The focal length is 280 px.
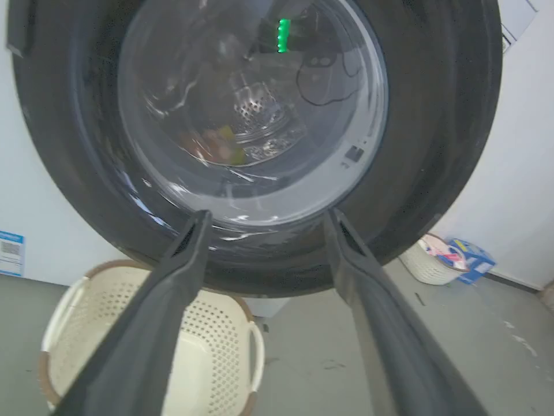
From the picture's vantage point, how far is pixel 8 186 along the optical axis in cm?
37.4

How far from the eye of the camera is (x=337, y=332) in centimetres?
83.4

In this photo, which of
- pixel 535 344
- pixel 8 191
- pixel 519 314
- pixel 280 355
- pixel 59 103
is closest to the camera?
pixel 59 103

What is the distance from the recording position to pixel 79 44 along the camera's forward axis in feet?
0.92

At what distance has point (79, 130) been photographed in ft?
1.05

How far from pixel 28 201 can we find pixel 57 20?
0.881 ft

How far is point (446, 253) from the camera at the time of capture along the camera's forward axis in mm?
1389

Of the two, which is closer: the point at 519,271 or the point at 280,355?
the point at 280,355

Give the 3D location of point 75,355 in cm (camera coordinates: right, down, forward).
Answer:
(-33.2, 24.4, 45.2)

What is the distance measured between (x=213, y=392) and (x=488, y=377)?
3.577ft

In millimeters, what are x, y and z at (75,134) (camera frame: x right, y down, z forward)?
(-238, -86, 321)

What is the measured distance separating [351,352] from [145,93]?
0.81 m

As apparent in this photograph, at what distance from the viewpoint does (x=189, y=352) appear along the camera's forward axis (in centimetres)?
57.3

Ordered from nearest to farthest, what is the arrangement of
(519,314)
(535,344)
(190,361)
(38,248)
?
(38,248) < (190,361) < (535,344) < (519,314)

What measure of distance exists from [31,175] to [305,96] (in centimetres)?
39.6

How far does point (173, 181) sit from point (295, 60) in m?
0.24

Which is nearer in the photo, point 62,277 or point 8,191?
point 8,191

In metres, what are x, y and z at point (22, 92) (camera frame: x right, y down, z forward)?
(-0.272, -0.123, 0.282)

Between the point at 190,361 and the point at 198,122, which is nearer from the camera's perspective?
the point at 198,122

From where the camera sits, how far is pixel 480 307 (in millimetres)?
1458

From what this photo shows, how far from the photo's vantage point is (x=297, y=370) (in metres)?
0.68

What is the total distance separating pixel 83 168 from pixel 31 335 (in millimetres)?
335

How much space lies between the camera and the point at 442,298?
133.6cm
